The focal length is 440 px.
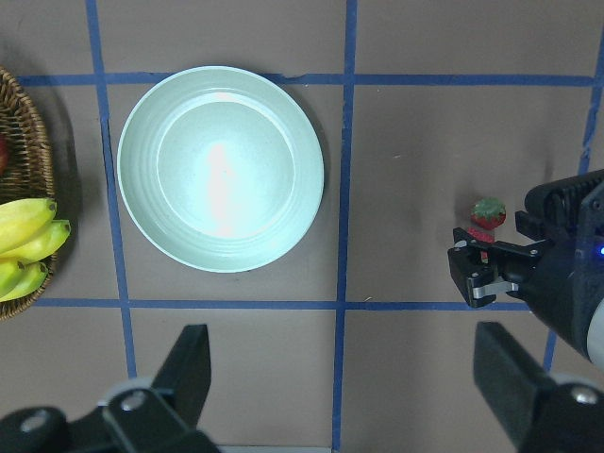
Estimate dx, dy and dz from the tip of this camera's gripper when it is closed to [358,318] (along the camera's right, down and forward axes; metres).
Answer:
(0.043, 0.066, 0.333)

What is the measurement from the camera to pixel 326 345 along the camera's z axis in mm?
502

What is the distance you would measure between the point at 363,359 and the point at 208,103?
0.33 m

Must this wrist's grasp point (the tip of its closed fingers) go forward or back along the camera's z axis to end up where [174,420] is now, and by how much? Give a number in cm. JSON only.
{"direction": "back", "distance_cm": 6.7}

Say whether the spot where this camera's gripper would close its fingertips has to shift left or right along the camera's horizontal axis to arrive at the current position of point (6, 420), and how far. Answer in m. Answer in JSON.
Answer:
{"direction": "left", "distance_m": 0.076}

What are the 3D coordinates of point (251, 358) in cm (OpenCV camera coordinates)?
(-6.7, 15.3, 50.8)

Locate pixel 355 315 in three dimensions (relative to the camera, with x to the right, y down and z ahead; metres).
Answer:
(0.051, 0.101, 0.491)

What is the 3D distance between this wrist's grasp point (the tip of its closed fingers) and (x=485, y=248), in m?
0.24

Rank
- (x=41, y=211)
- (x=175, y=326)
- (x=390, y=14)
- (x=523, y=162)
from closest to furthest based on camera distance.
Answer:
(x=41, y=211) < (x=390, y=14) < (x=523, y=162) < (x=175, y=326)

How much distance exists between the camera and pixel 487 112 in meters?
0.43

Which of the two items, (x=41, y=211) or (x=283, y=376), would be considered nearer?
(x=41, y=211)

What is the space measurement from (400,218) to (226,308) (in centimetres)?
21.4

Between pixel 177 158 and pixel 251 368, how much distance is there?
25.2cm

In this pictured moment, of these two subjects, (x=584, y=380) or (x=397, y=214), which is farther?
(x=584, y=380)

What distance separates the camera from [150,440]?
0.269 feet

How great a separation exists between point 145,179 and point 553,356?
487 millimetres

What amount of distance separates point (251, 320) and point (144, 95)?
0.26 metres

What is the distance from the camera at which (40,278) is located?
0.42 meters

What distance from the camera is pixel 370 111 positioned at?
1.407ft

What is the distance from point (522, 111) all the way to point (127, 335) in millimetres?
480

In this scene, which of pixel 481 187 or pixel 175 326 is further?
pixel 175 326

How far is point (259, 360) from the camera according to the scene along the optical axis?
0.51 metres

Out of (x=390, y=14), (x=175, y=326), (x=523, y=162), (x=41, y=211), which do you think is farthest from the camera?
(x=175, y=326)

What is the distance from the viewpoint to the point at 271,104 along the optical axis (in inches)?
16.32

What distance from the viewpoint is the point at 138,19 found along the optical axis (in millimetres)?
407

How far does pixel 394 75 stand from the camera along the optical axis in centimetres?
41.9

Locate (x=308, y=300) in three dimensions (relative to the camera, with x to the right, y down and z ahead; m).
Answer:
(-0.002, 0.083, 0.487)
